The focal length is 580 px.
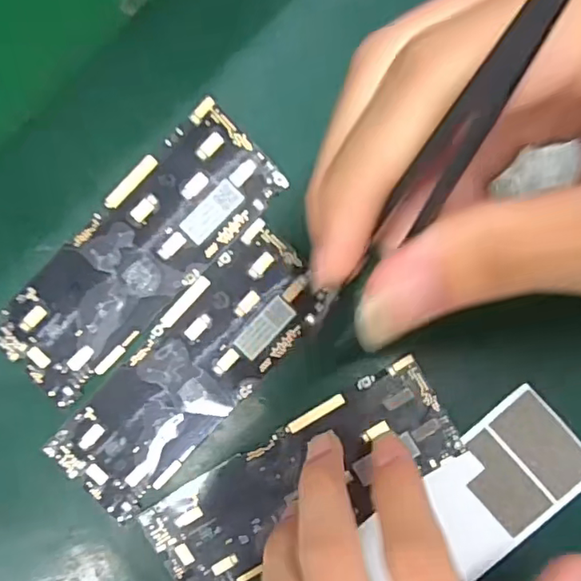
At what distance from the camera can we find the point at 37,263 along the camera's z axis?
226 mm

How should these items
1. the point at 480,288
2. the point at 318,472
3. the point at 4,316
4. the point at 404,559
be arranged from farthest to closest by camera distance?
the point at 4,316, the point at 318,472, the point at 404,559, the point at 480,288

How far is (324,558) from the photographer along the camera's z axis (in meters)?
0.172

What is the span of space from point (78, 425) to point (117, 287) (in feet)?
0.187

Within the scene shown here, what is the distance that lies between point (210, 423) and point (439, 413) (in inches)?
3.51

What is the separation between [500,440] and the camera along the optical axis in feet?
0.742

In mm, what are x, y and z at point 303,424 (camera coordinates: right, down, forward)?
(4, 54, 223)

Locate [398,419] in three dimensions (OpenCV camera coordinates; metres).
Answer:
(0.041, 0.051, 0.224)

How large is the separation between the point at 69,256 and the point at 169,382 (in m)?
0.062

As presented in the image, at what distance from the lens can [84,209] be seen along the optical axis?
229mm

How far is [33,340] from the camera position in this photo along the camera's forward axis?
221 mm

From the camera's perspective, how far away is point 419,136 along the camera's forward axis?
0.126 m

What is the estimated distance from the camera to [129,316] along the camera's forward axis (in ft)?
0.743

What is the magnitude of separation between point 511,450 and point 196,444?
0.404 feet

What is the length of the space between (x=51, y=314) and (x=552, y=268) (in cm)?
17.5

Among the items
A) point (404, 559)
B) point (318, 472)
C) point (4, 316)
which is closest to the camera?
point (404, 559)

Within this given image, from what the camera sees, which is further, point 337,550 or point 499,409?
point 499,409

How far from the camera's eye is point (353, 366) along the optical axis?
0.748 ft

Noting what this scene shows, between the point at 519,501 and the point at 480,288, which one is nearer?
the point at 480,288

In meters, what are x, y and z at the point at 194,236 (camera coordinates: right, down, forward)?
(-0.038, -0.019, 0.232)

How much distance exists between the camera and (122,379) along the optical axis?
222 millimetres

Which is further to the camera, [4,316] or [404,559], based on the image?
[4,316]

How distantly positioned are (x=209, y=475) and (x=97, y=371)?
0.200 feet
